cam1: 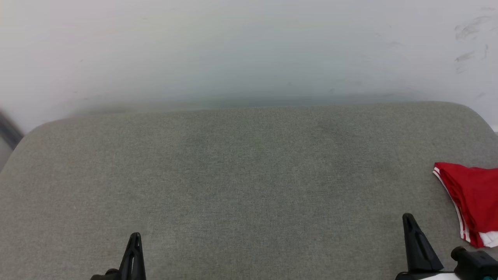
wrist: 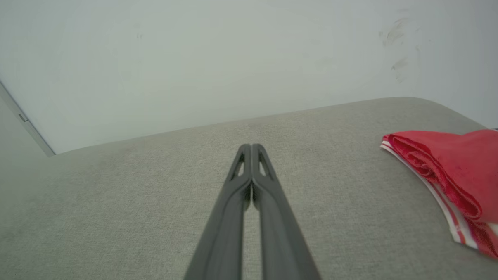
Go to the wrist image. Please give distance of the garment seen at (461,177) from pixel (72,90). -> 41.2 inches
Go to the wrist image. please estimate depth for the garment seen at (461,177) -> 7.0 inches
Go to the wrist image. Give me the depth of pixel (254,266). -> 7.5 inches
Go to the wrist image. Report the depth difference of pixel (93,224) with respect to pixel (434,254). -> 4.1 inches
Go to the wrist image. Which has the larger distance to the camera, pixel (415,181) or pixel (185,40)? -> Pixel (185,40)
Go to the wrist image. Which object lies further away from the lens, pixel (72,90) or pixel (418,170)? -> Pixel (72,90)
